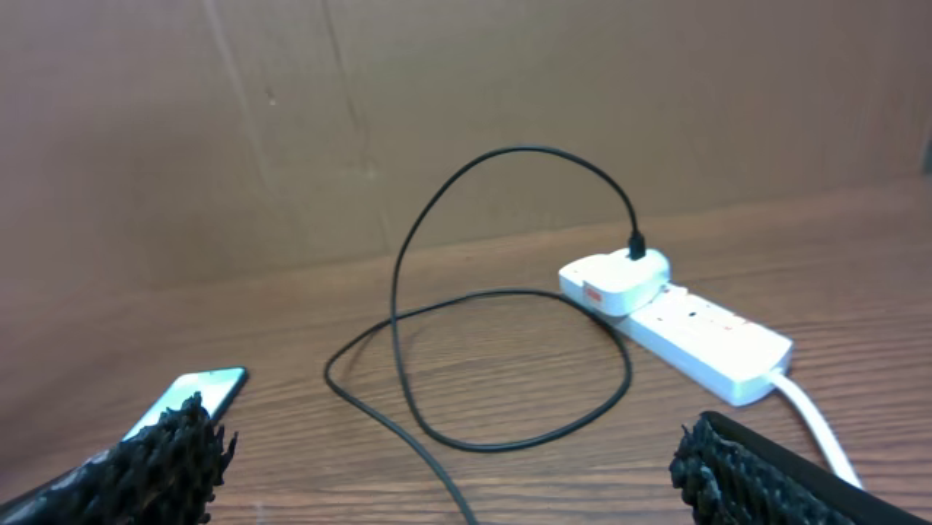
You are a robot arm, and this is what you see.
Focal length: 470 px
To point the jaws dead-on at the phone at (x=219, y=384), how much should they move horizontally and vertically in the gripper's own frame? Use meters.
0.227 meters left, 0.214 meters down
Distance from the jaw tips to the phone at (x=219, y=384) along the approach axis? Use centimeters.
27.5 centimeters
